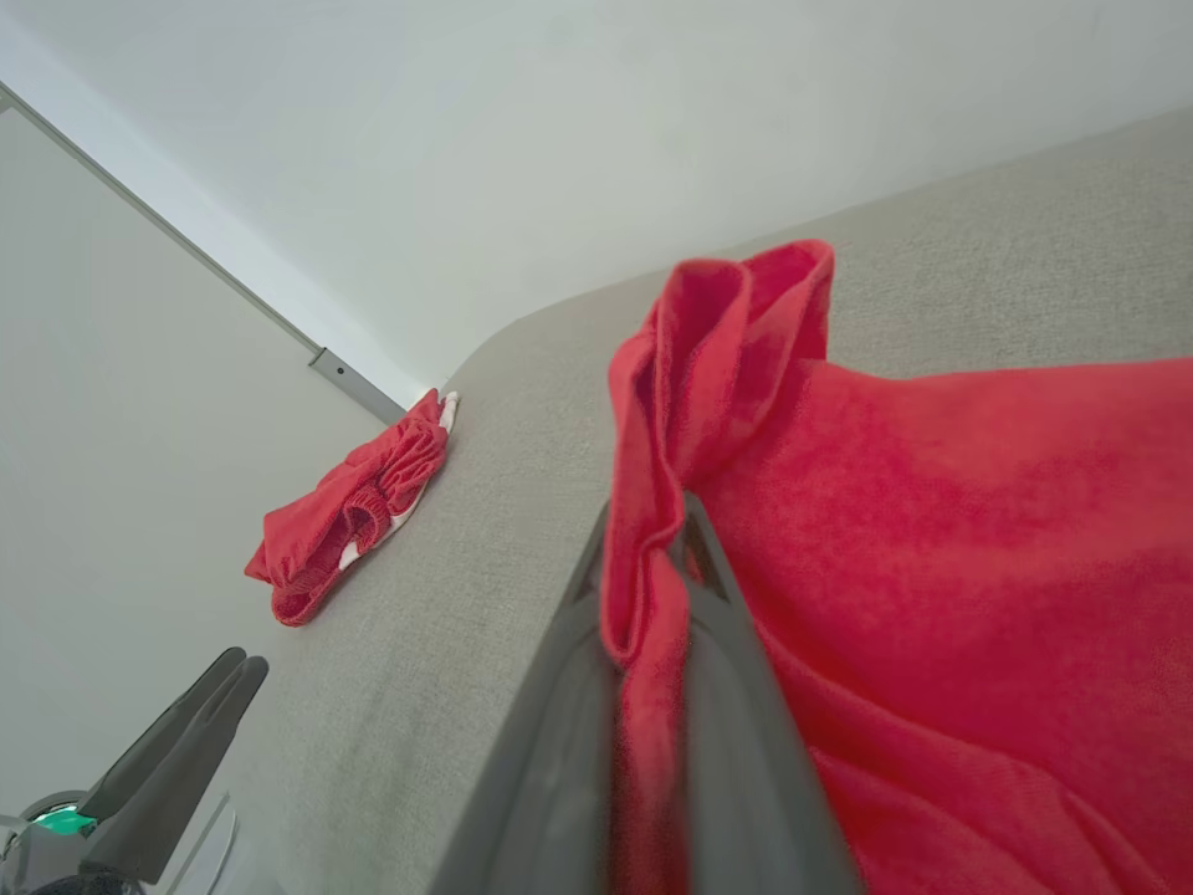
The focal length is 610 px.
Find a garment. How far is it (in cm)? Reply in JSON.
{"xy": [344, 517], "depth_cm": 44.7}
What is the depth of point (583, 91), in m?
0.56
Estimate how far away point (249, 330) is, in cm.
100.5
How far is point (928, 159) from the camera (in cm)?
47.6
